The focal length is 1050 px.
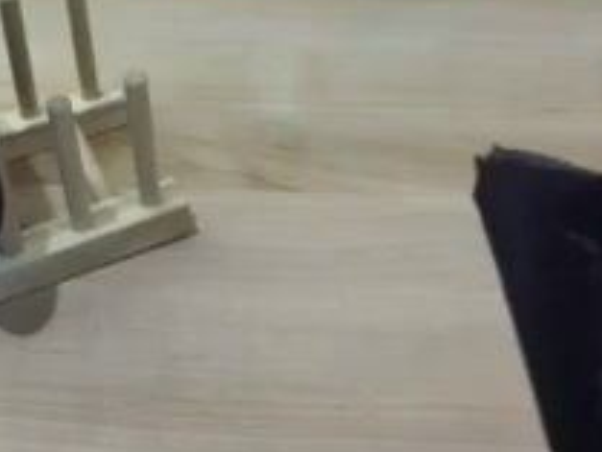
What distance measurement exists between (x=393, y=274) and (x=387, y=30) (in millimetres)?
145

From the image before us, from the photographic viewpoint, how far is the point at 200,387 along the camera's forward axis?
342mm

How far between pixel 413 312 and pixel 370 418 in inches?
1.77

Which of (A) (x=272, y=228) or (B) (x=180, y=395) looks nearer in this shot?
(B) (x=180, y=395)

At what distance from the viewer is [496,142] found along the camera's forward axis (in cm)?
42.4

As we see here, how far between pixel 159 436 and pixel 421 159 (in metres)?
0.154

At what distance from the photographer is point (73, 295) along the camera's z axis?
365mm

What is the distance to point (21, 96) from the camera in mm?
396

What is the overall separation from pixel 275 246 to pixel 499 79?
5.34 inches

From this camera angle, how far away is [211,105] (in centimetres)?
43.6

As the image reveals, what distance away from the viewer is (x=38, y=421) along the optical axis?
0.331 meters

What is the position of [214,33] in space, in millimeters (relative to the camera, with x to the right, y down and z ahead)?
(-39, -88, 471)

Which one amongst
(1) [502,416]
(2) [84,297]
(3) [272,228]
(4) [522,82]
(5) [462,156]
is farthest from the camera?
(4) [522,82]

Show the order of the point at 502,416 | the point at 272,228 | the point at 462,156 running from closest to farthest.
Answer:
1. the point at 502,416
2. the point at 272,228
3. the point at 462,156

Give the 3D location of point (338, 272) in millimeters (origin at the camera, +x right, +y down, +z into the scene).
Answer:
(13, 16, 376)

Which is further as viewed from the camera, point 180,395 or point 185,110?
point 185,110

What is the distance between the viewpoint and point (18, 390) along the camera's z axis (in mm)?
339

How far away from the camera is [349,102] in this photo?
43.9 centimetres

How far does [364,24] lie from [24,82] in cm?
16.3

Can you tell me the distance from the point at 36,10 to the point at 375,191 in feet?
0.631

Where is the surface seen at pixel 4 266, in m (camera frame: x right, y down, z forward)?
(-0.100, 0.013, 0.352)

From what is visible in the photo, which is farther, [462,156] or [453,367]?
[462,156]

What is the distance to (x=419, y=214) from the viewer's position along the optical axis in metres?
0.396
